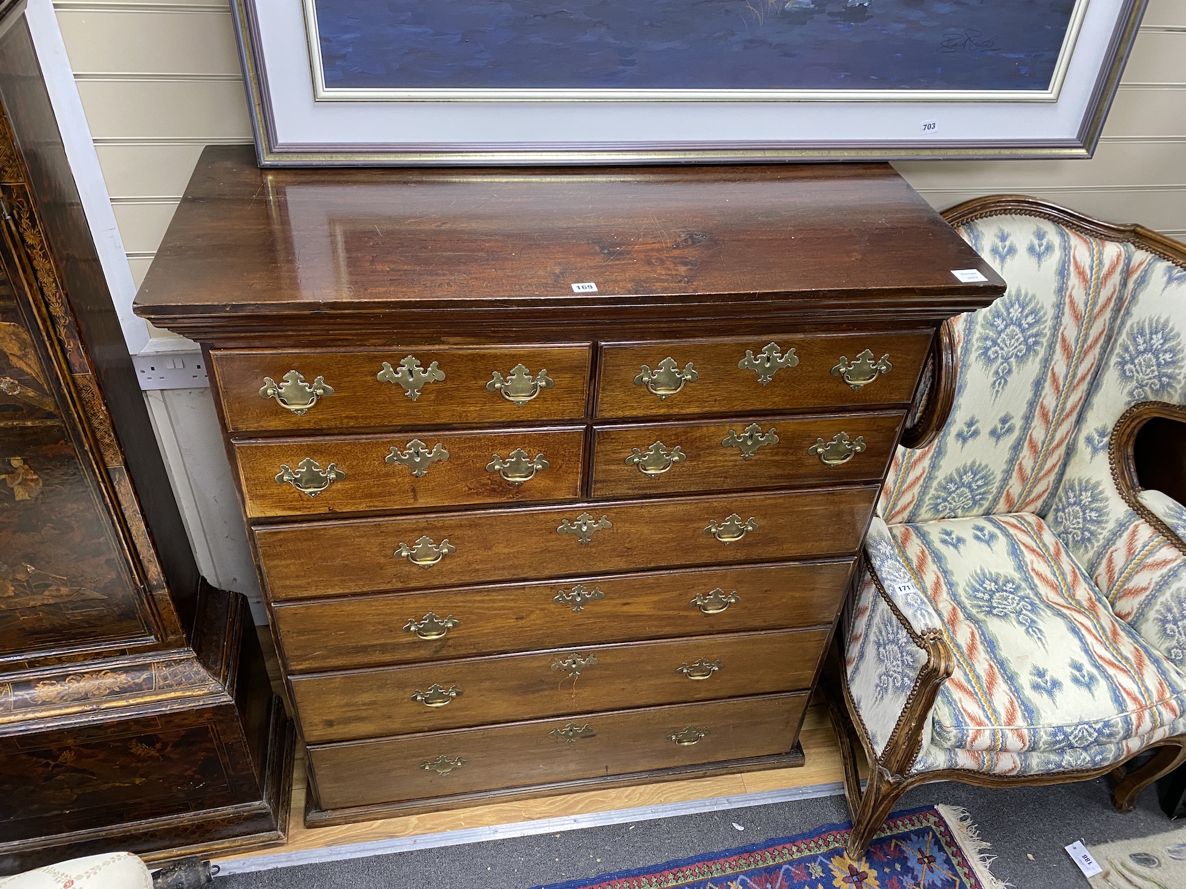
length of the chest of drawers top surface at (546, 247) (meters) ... 1.09
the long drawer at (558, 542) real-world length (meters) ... 0.91
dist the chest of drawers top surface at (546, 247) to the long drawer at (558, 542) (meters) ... 0.45
